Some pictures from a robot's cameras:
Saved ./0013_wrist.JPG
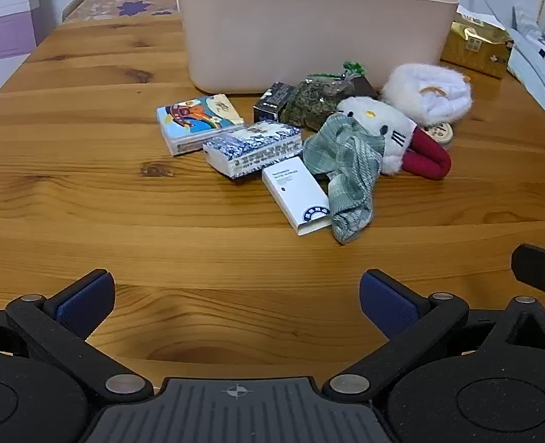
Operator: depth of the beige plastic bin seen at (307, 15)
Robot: 29.3 centimeters
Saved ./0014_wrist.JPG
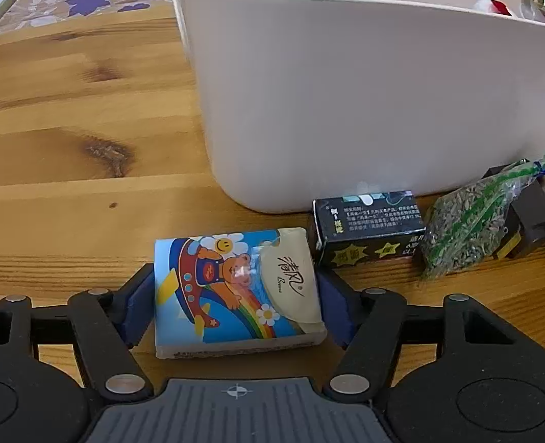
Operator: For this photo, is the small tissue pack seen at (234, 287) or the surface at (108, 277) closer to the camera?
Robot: the small tissue pack seen at (234, 287)
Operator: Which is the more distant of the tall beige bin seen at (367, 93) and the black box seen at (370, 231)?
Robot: the black box
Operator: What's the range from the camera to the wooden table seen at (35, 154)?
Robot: 20.5 centimeters
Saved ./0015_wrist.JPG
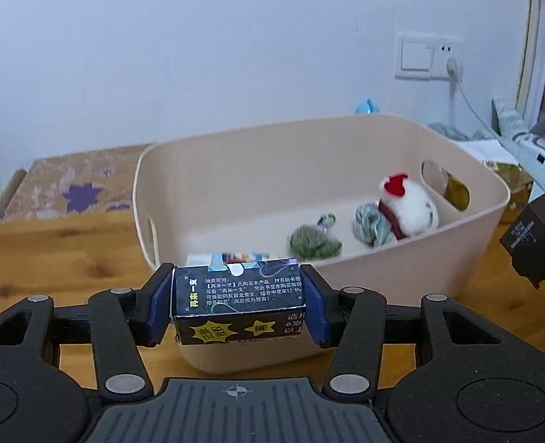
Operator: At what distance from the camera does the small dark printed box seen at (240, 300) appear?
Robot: 13.3 centimeters
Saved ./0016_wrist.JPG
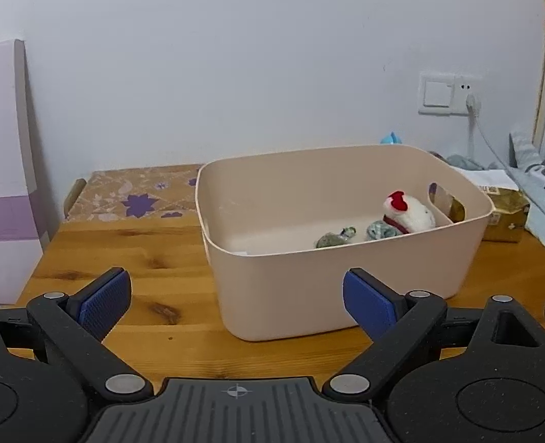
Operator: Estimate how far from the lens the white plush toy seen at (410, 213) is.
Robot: 43.9 centimeters
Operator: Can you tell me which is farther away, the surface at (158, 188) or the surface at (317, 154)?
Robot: the surface at (158, 188)
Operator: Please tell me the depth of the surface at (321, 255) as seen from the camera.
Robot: 29.7 centimeters
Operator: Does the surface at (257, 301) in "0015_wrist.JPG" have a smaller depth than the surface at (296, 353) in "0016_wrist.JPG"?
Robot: yes
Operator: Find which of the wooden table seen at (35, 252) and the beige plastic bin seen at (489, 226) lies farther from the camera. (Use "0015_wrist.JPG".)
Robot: the wooden table
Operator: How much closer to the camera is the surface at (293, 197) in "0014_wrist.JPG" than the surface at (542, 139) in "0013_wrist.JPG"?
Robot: 20.2 centimeters
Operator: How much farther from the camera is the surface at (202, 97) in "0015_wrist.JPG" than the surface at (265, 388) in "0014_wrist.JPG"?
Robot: 53.9 centimeters
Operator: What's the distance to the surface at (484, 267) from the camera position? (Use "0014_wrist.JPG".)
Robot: 18.2 centimeters
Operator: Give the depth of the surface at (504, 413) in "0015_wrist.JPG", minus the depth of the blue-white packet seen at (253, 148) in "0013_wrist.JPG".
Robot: -21.9 centimeters
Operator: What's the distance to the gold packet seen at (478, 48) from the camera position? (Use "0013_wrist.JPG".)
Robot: 43.4 centimeters
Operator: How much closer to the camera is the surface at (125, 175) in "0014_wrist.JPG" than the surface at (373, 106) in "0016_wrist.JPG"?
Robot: 53.1 centimeters
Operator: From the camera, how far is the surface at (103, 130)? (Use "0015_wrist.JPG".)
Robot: 58.8 centimeters
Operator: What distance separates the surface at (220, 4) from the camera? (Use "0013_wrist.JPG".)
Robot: 27.7 centimeters
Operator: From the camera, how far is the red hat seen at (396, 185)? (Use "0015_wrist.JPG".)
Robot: 36.8 centimeters
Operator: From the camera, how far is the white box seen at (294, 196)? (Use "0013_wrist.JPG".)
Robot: 26.5 centimeters
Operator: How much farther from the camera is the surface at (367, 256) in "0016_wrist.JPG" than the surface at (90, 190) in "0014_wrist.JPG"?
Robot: 11.5 centimeters
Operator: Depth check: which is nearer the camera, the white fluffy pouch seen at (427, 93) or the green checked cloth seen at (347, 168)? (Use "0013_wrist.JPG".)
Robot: the green checked cloth
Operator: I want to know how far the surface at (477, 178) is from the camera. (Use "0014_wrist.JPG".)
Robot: 19.4 centimeters
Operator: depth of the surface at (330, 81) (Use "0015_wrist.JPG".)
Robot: 64.4 centimeters
